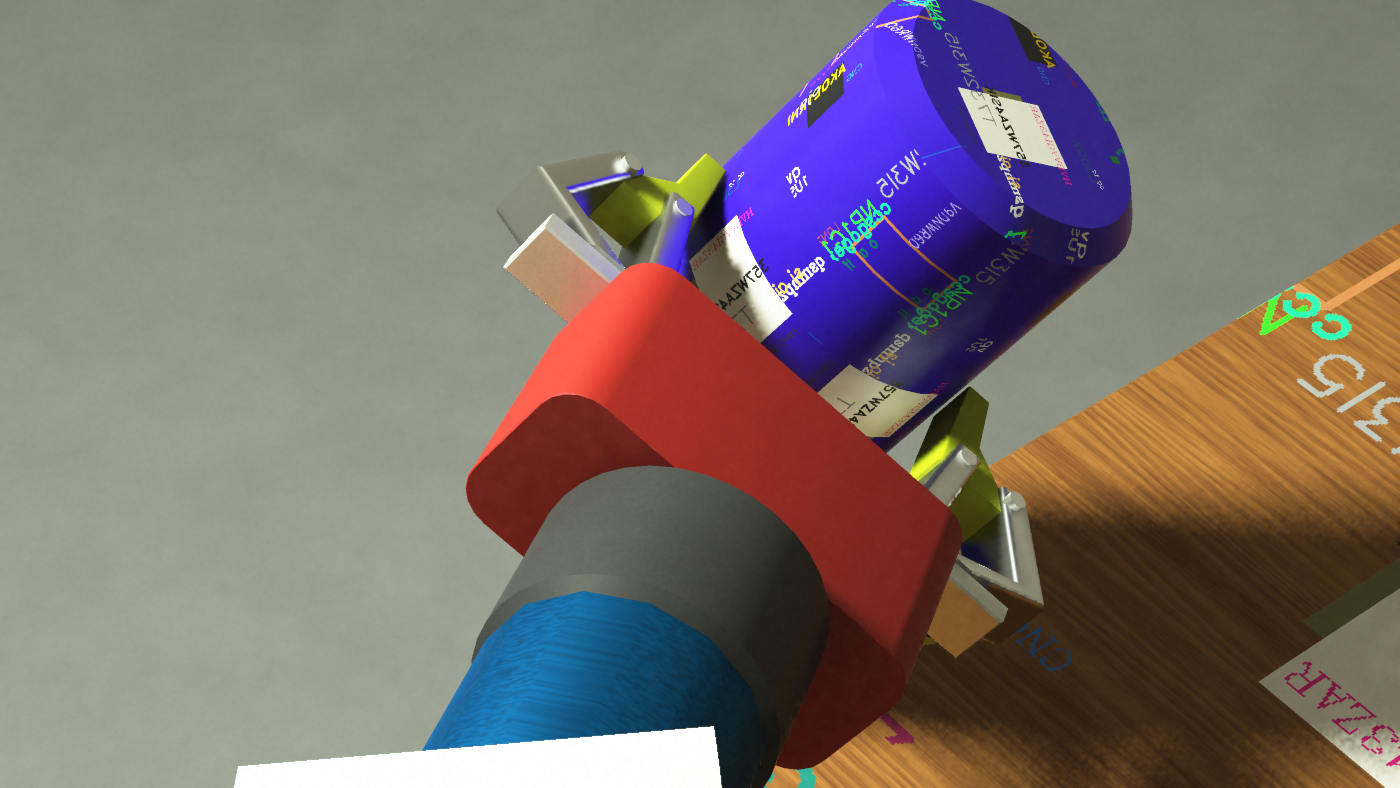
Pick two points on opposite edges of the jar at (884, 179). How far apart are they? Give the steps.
Actual size ≈ 7.4 cm
Endpoints: (798, 92), (1031, 329)
Size in pixels = sqrt((1031 - 798)^2 + (329 - 92)^2) = 332 px
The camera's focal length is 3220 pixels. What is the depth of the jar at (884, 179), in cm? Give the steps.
Distance = focal length * actual size / size in pixels = 3220 * 7.4 / 332 = 71.8 cm
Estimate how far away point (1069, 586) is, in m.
0.828
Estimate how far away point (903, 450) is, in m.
1.720
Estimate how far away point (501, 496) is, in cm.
65.1
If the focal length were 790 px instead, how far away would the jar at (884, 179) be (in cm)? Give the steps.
Distance = focal length * actual size / size in pixels = 790 * 7.4 / 332 = 17.6 cm
